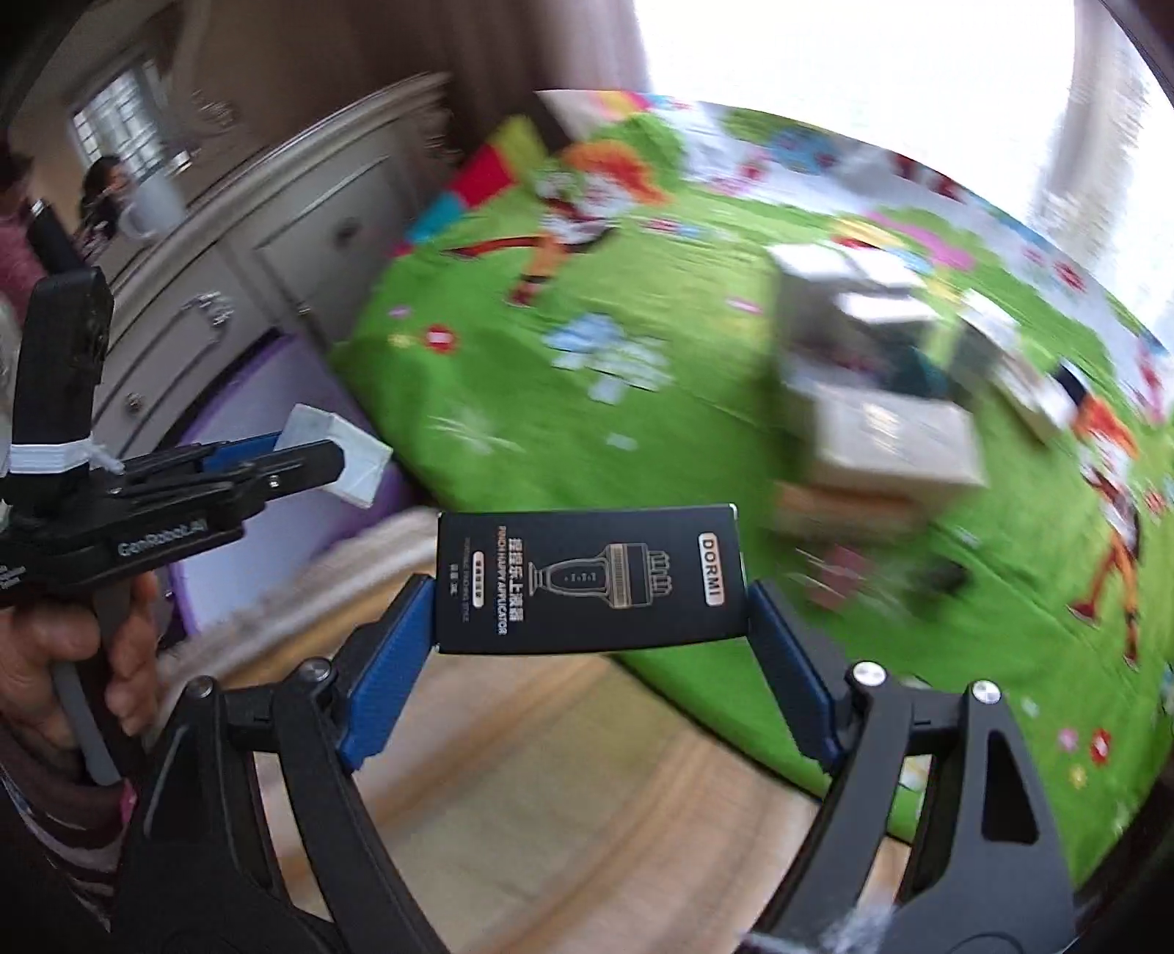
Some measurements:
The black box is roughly 36 mm across.
